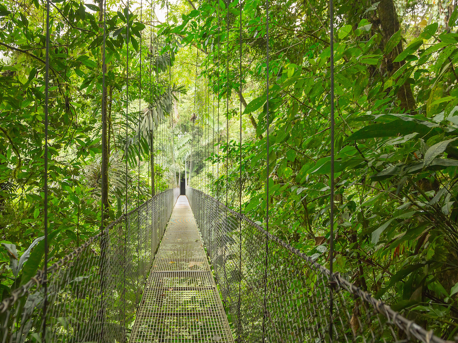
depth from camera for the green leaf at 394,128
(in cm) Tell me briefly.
Measured from the camera, the green leaf at 394,128 is 290.3cm away.
